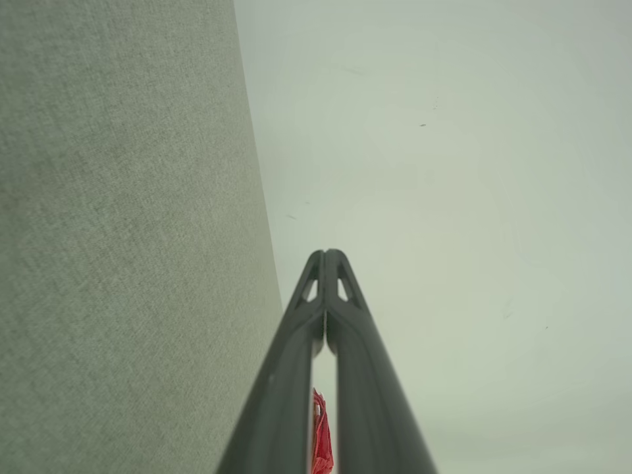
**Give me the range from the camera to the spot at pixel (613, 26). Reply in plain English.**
Somewhere near 35.3 cm.

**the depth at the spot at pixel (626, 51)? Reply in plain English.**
About 35.9 cm from the camera.

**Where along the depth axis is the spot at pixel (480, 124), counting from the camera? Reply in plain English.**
Somewhere near 41.7 cm.

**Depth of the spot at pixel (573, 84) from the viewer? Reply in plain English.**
Around 36.9 cm.

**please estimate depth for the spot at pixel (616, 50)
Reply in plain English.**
It's about 35.5 cm away.

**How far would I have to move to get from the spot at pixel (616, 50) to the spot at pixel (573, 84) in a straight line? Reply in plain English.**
Roughly 6.1 cm.

